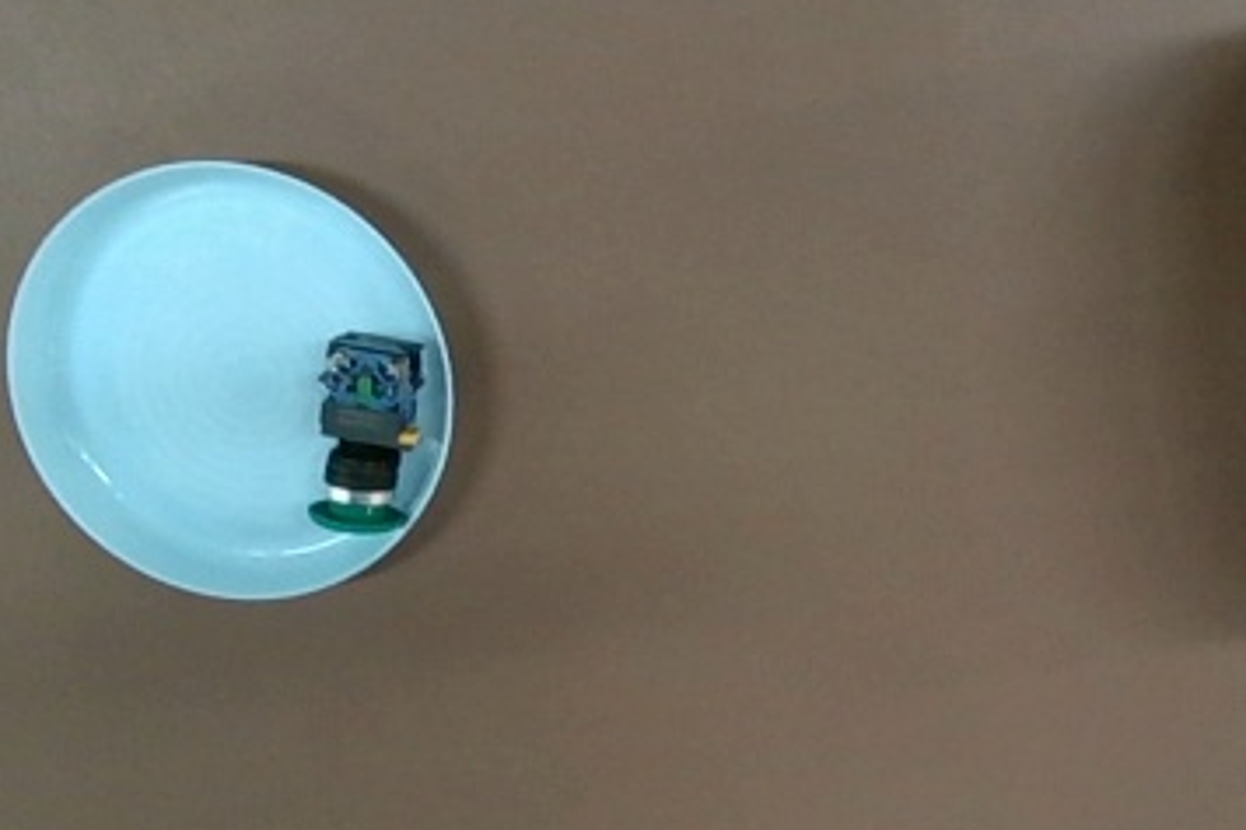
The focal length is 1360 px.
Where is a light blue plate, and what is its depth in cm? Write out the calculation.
Pixel: (176, 316)
Edges: (8, 379), (449, 379)
Apparent size = 449 − 8 = 441 px
Physical size ≈ 18.2 cm
Depth = focal length × physical size ÷ apparent size = 1360 × 18.2 ÷ 441 = 56.1 cm
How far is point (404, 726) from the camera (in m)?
0.610
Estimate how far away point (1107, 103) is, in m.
0.537
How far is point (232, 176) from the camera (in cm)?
54.1
